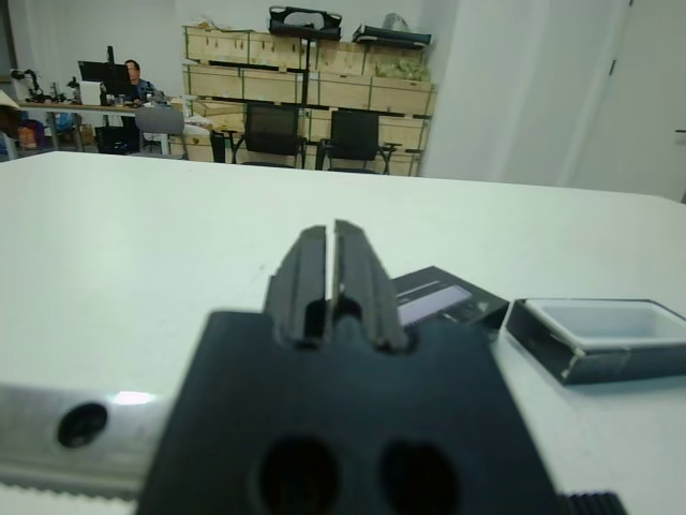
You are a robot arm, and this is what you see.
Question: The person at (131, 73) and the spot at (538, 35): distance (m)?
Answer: ~3.53 metres

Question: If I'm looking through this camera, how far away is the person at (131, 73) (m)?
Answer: ~2.86 metres

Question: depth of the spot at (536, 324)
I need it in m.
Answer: ~0.17 metres

